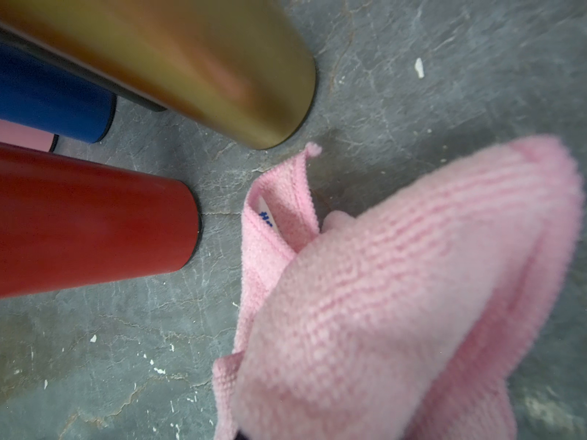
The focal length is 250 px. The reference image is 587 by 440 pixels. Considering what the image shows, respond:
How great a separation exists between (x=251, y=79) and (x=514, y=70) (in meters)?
0.104

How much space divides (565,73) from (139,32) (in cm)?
14.5

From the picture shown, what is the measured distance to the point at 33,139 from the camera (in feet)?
0.896

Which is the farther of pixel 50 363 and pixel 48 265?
pixel 50 363

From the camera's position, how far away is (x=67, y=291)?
0.263 metres

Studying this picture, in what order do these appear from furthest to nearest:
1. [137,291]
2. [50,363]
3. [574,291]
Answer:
[50,363], [137,291], [574,291]

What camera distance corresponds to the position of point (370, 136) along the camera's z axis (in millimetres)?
121

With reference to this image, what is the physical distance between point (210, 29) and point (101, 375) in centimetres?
28.1

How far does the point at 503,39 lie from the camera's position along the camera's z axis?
0.323 ft

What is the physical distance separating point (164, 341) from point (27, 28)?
0.182m

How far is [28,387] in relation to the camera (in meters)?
0.298

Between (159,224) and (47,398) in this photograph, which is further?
(47,398)

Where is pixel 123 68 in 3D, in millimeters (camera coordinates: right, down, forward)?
(-55, -45, 79)

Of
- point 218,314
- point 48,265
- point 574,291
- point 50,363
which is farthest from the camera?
point 50,363

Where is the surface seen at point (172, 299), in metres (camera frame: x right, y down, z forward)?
(-0.090, 0.055, 0.184)

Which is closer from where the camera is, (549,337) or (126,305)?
(549,337)

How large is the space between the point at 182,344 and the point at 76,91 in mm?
213

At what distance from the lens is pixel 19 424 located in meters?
0.306

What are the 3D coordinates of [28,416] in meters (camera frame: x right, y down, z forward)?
(-0.318, 0.220, 0.296)

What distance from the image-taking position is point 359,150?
12.4 centimetres

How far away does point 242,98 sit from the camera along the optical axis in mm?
105

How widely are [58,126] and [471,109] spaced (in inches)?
11.44

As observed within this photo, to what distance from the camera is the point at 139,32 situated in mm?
69
